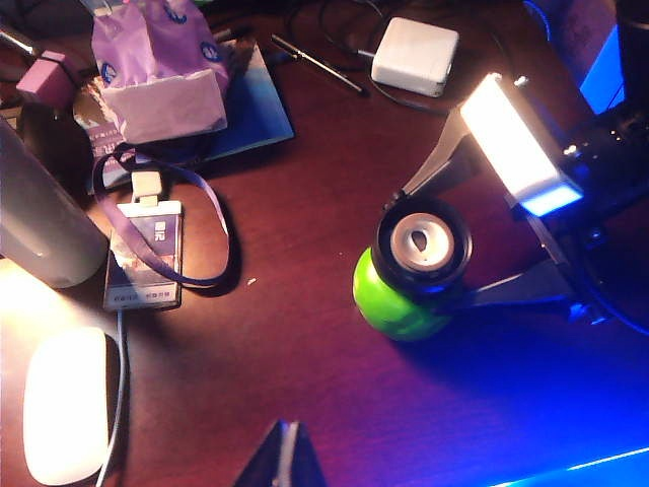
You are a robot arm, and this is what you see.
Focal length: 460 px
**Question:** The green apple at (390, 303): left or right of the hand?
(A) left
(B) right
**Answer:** B

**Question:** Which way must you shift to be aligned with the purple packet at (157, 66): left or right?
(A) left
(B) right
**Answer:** A

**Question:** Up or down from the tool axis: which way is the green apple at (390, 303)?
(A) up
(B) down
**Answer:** B

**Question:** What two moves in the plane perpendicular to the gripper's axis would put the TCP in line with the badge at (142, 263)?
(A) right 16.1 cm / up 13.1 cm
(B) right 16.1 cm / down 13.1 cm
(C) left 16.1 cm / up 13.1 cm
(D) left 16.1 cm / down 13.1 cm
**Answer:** D

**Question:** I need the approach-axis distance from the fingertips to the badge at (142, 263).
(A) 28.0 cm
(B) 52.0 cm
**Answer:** A

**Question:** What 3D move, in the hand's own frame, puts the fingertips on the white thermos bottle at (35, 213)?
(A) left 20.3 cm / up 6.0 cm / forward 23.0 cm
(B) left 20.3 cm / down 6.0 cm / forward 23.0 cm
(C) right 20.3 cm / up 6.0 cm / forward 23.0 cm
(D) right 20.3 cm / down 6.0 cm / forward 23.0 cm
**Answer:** B

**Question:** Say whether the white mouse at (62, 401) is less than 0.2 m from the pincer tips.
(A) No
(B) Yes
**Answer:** A

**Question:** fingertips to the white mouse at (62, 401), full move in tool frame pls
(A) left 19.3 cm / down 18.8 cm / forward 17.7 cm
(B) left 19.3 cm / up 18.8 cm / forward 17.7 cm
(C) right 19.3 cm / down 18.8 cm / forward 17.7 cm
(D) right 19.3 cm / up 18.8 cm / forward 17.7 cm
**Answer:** A

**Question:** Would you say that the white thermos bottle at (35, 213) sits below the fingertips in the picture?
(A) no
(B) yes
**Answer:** A

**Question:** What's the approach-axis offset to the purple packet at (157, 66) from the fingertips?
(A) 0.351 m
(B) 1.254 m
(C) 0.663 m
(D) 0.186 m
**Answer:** A

